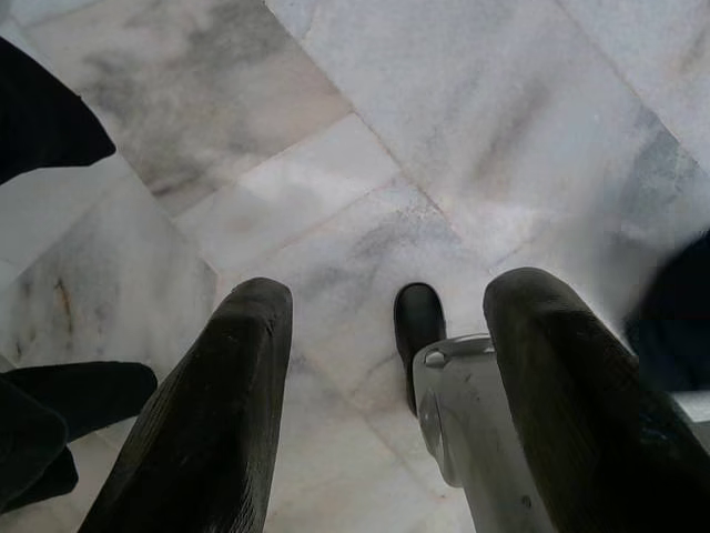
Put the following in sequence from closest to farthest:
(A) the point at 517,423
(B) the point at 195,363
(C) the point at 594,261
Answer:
(B) the point at 195,363
(A) the point at 517,423
(C) the point at 594,261

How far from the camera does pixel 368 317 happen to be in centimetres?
64.8

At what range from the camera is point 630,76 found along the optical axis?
639 mm

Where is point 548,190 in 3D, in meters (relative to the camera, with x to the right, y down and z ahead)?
(0.271, -0.108, 0.638)

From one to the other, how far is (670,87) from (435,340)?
49.4 cm

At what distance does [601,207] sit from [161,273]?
645mm

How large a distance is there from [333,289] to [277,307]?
0.57m

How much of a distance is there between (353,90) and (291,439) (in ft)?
1.68

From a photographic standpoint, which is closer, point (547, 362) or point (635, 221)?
point (547, 362)

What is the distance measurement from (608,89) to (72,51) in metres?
0.80

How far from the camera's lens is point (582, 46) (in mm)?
641

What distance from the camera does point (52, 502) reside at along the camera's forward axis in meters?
0.66

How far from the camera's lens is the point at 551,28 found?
0.64 metres

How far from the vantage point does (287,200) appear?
25.92 inches

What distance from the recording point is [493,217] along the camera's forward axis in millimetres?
640

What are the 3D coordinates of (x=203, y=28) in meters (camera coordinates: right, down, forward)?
(-0.230, -0.356, 0.670)

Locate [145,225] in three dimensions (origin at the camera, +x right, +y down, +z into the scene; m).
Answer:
(-0.315, -0.060, 0.669)

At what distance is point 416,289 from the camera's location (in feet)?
2.09

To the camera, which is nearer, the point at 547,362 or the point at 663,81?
the point at 547,362

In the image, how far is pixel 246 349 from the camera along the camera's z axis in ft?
0.22

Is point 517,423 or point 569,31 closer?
point 517,423

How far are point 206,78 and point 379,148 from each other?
279 mm

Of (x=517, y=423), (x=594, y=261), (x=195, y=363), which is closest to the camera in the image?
(x=195, y=363)
